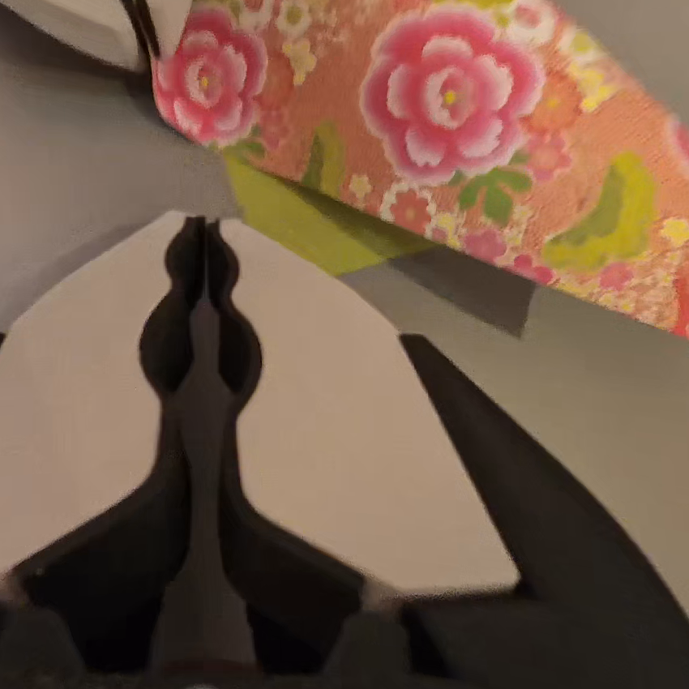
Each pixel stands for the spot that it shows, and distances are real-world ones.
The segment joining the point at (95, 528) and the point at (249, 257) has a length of 2.2 inches.
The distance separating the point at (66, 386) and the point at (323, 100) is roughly 3.5 inches.
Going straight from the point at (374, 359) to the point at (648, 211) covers 2.7 inches.
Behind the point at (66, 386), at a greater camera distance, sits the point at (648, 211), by 2.1 inches.
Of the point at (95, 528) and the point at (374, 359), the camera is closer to the point at (95, 528).
